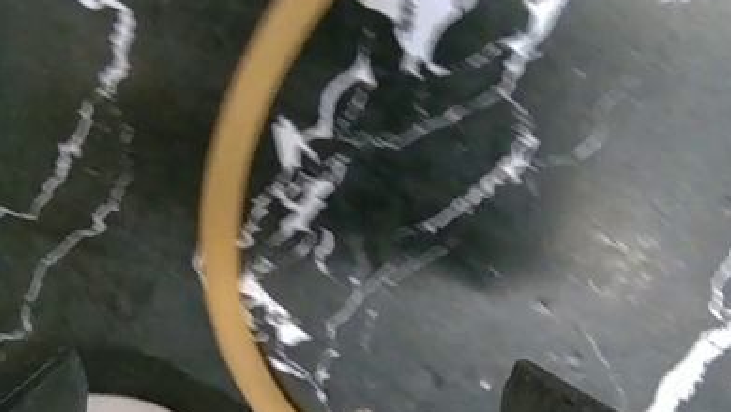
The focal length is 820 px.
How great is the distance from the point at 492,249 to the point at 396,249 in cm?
1.9

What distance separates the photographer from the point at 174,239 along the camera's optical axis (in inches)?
6.57

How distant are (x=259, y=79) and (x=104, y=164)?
0.038 m

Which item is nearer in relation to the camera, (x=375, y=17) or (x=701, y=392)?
(x=375, y=17)

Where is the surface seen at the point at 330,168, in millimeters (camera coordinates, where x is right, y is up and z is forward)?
(-7, 7, 159)

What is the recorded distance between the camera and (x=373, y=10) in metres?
0.147

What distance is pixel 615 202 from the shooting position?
159 mm

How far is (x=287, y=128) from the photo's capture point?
156mm

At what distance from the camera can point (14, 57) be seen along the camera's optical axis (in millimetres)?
153

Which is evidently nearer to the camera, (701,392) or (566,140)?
(566,140)

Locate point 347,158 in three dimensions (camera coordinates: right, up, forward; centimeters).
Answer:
(-0.4, 0.9, 15.8)

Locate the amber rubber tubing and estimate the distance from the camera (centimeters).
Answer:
(223,196), 15.9 centimeters

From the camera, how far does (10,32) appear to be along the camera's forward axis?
15.1cm

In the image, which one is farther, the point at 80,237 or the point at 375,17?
the point at 80,237

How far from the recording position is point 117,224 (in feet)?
0.545

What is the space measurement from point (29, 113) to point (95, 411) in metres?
0.065

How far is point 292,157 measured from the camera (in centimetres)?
15.8
